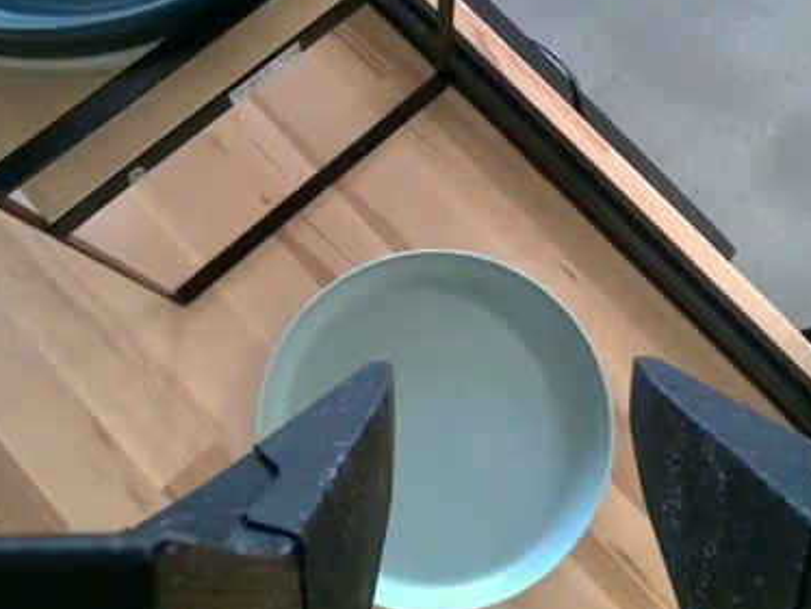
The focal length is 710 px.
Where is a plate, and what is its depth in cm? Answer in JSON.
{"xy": [504, 402], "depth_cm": 39.2}
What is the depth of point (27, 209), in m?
0.23
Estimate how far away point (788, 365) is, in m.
0.40
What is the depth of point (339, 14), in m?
0.28
